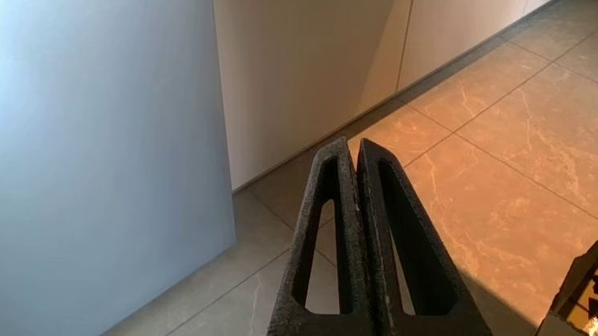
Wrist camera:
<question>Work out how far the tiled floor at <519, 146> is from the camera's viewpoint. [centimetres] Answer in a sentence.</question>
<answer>The tiled floor at <519, 146> sits 145.0 centimetres from the camera.</answer>
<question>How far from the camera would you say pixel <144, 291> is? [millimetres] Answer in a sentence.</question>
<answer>Pixel <144, 291> is at a depth of 1047 millimetres.</answer>
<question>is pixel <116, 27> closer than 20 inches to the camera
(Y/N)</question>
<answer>N</answer>
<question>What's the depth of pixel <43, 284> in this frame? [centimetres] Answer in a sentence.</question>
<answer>Pixel <43, 284> lies at roughly 85.7 centimetres from the camera.</answer>
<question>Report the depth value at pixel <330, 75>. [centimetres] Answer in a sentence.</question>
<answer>The range from the camera to pixel <330, 75> is 121.5 centimetres.</answer>
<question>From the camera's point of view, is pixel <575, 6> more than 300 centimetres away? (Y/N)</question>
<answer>N</answer>
